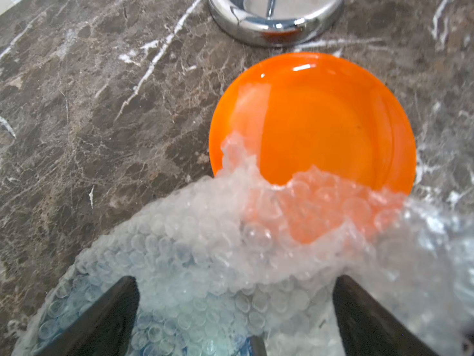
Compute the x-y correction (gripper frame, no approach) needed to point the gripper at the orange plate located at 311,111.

You'd move 65mm right and 43mm up.

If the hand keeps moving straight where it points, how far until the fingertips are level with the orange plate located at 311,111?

Roughly 121mm.

